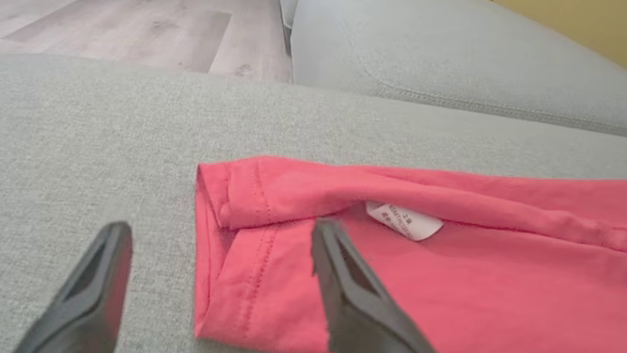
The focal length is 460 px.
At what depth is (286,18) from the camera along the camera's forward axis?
1.88m

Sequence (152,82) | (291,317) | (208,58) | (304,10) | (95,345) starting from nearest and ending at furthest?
(95,345)
(291,317)
(152,82)
(304,10)
(208,58)

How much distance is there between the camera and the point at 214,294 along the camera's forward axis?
0.563 ft

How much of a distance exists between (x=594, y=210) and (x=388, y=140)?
0.422 feet

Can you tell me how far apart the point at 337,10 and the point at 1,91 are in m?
0.86

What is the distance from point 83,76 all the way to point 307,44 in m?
0.81

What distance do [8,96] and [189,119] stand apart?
0.463 feet

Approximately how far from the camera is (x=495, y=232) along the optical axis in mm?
252

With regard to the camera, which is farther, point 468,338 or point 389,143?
point 389,143

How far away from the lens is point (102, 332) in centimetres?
7.4

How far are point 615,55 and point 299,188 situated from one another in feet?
3.56

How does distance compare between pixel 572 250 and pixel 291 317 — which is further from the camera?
pixel 572 250

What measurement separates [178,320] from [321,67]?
80.0 centimetres

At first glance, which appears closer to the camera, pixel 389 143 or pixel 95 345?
pixel 95 345

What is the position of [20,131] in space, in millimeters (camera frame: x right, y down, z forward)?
(-187, -30, 268)

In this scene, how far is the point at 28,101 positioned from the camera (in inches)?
12.14

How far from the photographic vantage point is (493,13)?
111.3 centimetres

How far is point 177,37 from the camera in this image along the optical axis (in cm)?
179.9

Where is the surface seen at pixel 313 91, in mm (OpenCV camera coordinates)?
(-1, -78, 438)

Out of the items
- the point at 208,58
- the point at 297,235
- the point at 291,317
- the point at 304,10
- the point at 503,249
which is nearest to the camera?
the point at 291,317

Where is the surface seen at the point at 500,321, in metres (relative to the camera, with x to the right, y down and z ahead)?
(0.075, 0.059, 0.202)

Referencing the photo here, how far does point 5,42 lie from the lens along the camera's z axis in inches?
54.57

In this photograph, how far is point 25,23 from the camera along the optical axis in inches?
62.98
